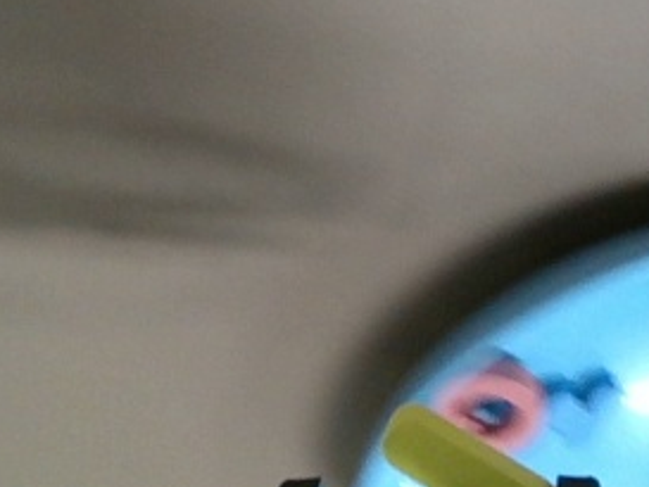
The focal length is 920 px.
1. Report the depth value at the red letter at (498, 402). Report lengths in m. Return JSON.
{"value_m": 0.276}
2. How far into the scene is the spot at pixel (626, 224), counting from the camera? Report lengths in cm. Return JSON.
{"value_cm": 24.2}
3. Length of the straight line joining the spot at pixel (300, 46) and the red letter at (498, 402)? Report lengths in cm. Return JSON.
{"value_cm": 13.5}
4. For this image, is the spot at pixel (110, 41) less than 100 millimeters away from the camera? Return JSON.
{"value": false}
